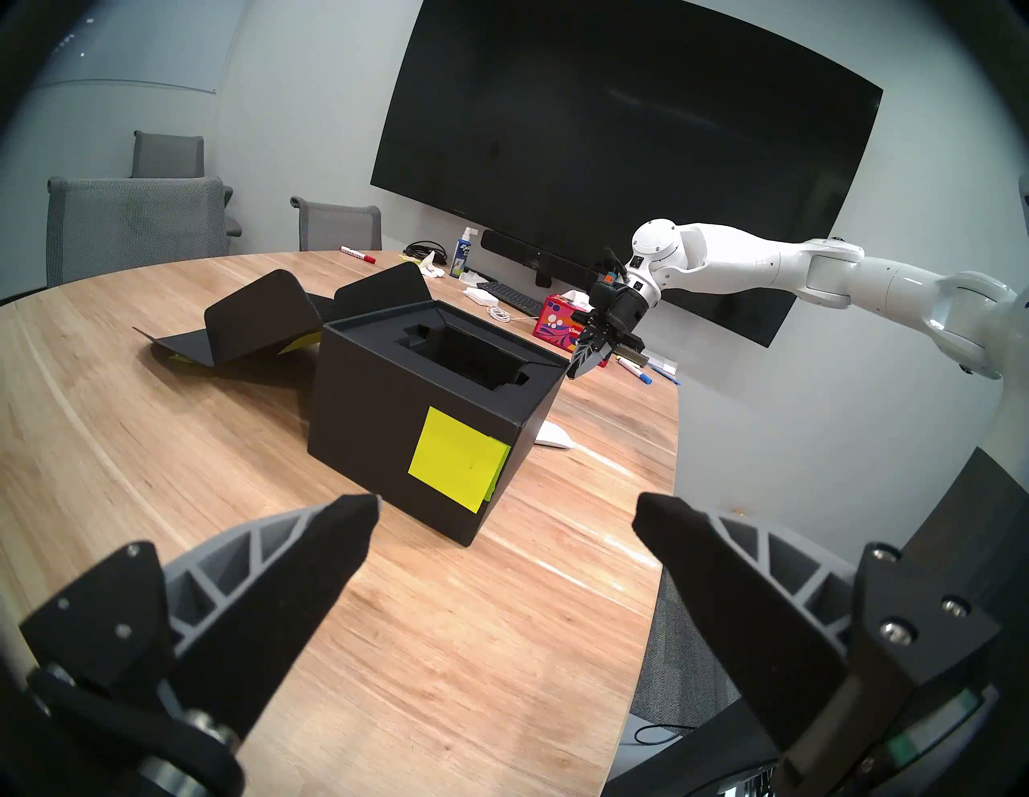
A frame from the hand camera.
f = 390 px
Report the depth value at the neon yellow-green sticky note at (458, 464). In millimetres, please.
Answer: Approximately 349 millimetres.
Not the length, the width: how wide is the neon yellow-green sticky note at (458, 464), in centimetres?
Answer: Approximately 8.1 centimetres.
